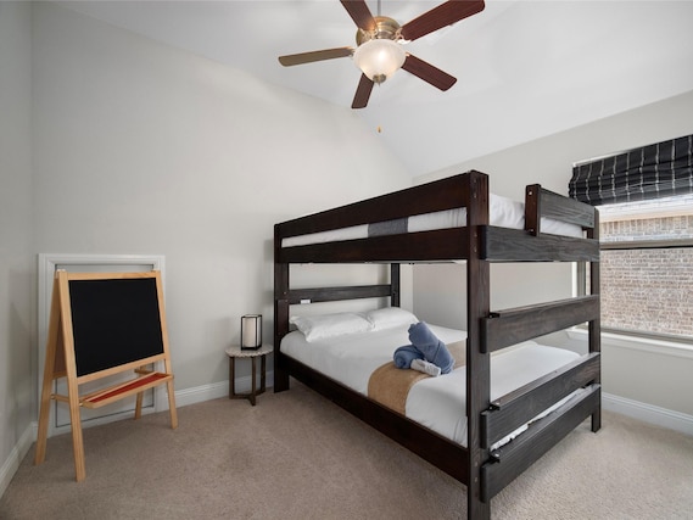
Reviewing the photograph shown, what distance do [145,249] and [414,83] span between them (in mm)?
2787

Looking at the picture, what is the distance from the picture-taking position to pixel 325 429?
2.27m

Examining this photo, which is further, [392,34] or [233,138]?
[233,138]

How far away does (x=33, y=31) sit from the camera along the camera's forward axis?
87.9 inches

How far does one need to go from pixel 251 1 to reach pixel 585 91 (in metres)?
2.60

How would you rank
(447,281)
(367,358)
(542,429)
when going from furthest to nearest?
(447,281)
(367,358)
(542,429)

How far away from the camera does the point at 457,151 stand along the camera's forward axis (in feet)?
11.7

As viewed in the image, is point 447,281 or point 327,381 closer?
point 327,381

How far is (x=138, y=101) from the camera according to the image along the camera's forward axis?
2.58 m

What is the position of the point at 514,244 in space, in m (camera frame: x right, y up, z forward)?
(0.78, 0.07, 1.43)

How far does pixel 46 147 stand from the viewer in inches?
89.2

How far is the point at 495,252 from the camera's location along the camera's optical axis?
1.33 meters

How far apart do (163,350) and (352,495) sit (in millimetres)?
1649

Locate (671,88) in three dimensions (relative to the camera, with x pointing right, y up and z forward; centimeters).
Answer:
(231, 122, 214)

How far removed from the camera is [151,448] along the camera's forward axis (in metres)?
2.08

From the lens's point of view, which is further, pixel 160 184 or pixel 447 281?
pixel 447 281

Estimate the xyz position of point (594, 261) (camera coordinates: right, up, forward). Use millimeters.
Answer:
(1655, -9, 2029)

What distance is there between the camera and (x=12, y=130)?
6.34 ft

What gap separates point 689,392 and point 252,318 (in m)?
3.30

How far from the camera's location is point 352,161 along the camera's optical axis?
12.3 feet

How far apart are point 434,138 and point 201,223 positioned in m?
2.61

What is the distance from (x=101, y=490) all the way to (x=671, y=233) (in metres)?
4.02

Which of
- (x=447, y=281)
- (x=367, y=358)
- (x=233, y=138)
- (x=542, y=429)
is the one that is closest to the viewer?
(x=542, y=429)
